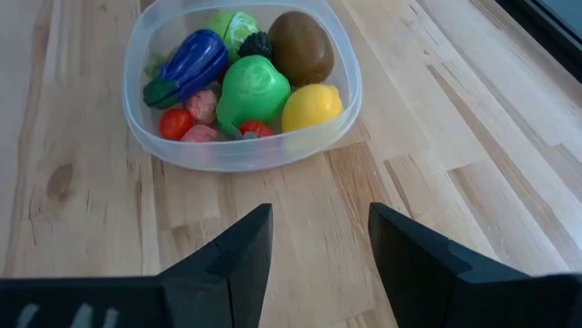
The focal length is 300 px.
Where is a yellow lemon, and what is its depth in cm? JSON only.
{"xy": [311, 107], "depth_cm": 20.6}
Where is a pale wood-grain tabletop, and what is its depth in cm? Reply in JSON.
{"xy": [82, 219], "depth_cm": 20.3}
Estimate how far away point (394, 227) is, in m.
0.08
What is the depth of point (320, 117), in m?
0.21
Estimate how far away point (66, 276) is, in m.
0.18
